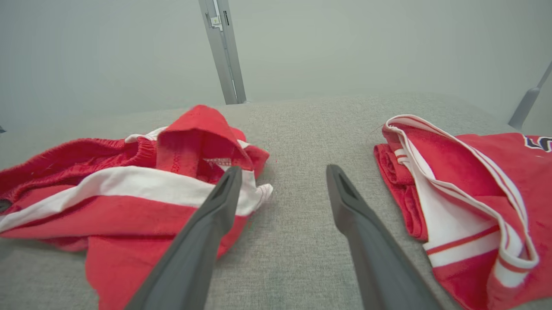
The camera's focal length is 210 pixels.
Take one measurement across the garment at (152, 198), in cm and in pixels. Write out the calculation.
True size ≈ 20.2 cm
Edge pixels: (52, 244), (261, 149)
Size in pixels = √((261 − 52)² + (244 − 149)²) = 230 px
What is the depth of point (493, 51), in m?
0.587
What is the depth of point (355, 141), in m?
0.265
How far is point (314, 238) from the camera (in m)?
0.168
